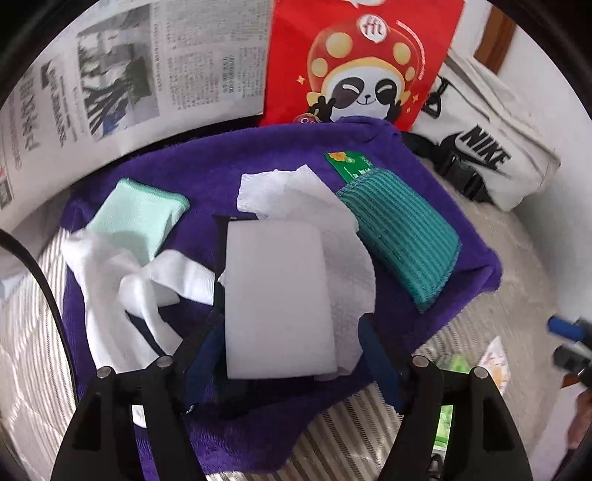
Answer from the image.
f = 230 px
Prompt: Which of these two is further from the camera: the point at (369, 244), the green card at (343, 164)? Answer in a sentence.
Response: Comparing how far the point at (369, 244) and the green card at (343, 164) are from the camera, the farther is the green card at (343, 164).

Prompt: Which of these two is further from the camera: the point at (262, 254), the purple towel at (259, 155)? Answer in a sentence.
Response: Comparing how far the point at (262, 254) and the purple towel at (259, 155) are from the camera, the farther is the purple towel at (259, 155).

Prompt: Which of these two is further from the camera: the white sock at (111, 281), the crumpled white tissue at (296, 192)? Answer in a sentence.
Response: Comparing how far the white sock at (111, 281) and the crumpled white tissue at (296, 192) are from the camera, the farther is the crumpled white tissue.

Prompt: Which of these two is further from the camera: the teal ribbed cloth at (402, 232), the mint sock at (138, 218)? Answer in a sentence.
Response: Comparing how far the teal ribbed cloth at (402, 232) and the mint sock at (138, 218) are from the camera, the farther is the teal ribbed cloth.

Prompt: Which of these two is further from the camera: the white sponge block at (279, 299), the point at (384, 372)? Answer in a sentence.
Response: Comparing how far the white sponge block at (279, 299) and the point at (384, 372) are from the camera, the farther is the white sponge block at (279, 299).

Prompt: Which of these two is further from the camera: the point at (266, 113), the point at (159, 262)? Answer in a sentence.
Response: Comparing how far the point at (266, 113) and the point at (159, 262) are from the camera, the farther is the point at (266, 113).

